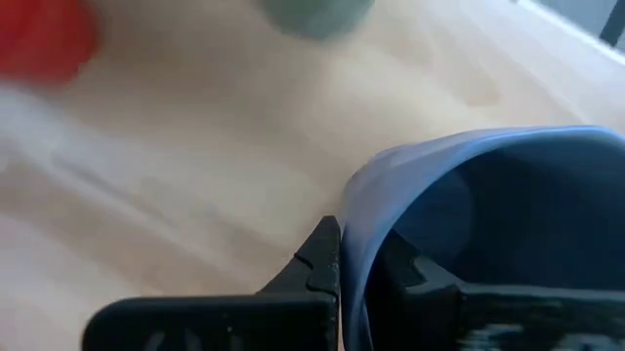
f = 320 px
- the spot at <563, 281> distance from viewpoint: 12 cm.
- the blue-grey ceramic mug located at <509, 214> depth: 13 cm.
- range to the spot at <157, 115>: 17 cm.
- the spot at <497, 244> z-depth: 13 cm.
- estimated depth of the spot at <230, 274>: 22 cm.
